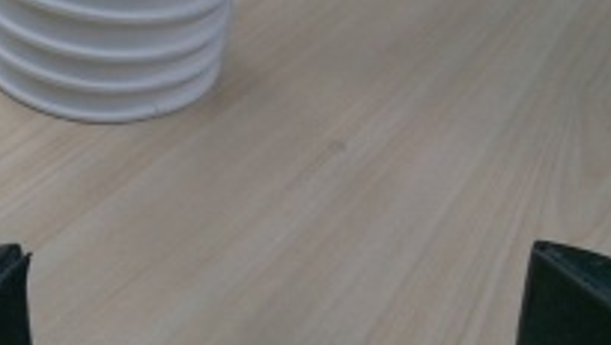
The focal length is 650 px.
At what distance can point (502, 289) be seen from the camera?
0.200 metres

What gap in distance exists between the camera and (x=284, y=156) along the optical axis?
0.217 metres

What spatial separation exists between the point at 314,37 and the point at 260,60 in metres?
0.035

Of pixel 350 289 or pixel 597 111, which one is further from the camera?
pixel 597 111

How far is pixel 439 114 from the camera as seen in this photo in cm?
26.1

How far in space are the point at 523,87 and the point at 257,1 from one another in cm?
11.8

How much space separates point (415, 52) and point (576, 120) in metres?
0.071

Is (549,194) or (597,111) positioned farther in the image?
(597,111)

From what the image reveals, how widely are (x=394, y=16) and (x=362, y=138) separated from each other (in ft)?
0.321

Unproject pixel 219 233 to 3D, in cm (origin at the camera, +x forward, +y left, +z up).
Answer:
(18.4, 2.5, -1.8)

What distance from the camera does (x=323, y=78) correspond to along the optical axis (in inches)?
10.16

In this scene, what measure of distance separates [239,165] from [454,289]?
7.5 centimetres

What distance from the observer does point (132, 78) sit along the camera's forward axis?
0.646ft

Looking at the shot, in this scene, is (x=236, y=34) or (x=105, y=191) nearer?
(x=105, y=191)

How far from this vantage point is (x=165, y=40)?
195 millimetres

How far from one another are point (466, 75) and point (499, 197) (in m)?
0.075

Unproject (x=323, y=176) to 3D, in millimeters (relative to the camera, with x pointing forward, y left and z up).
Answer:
(215, -5, -2)

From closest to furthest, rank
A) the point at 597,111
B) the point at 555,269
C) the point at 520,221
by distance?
the point at 555,269, the point at 520,221, the point at 597,111

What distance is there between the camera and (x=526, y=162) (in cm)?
25.2

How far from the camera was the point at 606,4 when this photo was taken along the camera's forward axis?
0.388 meters

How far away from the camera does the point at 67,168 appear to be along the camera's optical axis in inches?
7.33

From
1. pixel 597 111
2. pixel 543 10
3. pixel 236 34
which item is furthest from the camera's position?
pixel 543 10

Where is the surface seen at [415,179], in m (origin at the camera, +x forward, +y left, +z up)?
(0.227, -0.036, -0.003)
